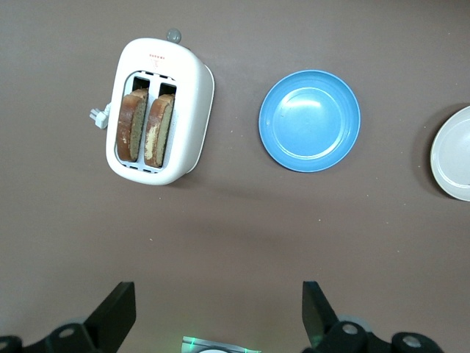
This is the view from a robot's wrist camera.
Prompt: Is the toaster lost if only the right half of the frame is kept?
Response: Yes.

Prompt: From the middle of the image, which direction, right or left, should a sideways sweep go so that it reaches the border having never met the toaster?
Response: Right.

